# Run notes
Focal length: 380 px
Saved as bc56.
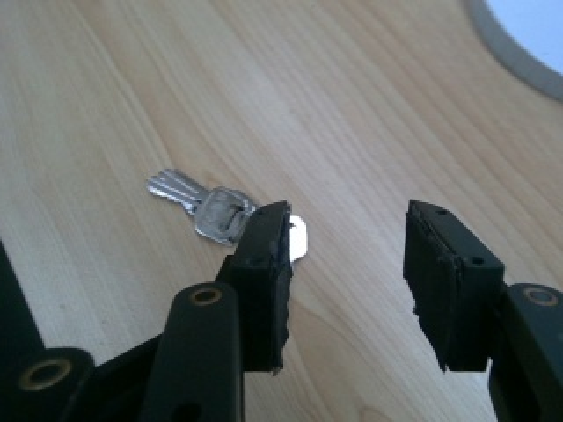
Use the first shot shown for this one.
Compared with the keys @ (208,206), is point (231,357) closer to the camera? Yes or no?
yes

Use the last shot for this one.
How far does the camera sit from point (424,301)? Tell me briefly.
Point (424,301) appears at a camera distance of 3.4 inches.

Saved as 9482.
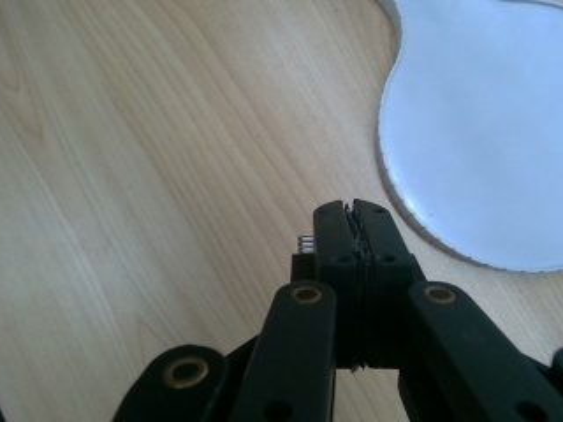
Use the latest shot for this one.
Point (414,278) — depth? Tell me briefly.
The image puts point (414,278) at a depth of 3.1 inches.

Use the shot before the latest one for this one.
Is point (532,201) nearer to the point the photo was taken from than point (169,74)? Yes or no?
yes

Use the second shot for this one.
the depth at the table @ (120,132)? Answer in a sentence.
The image puts the table @ (120,132) at a depth of 10.4 inches.

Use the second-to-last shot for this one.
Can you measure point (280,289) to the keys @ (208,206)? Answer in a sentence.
The straight-line distance between point (280,289) and the keys @ (208,206) is 4.7 inches.

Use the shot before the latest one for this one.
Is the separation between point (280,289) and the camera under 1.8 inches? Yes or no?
no

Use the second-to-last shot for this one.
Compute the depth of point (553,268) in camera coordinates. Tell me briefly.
The z-distance from the camera to point (553,268) is 6.6 inches.

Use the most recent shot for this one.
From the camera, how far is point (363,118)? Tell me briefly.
Looking through the camera, point (363,118) is about 9.5 inches away.

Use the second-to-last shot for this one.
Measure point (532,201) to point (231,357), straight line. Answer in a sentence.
A string stretched from point (532,201) to point (231,357) would measure 7.1 inches.

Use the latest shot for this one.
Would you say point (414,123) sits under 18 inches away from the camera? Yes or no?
yes

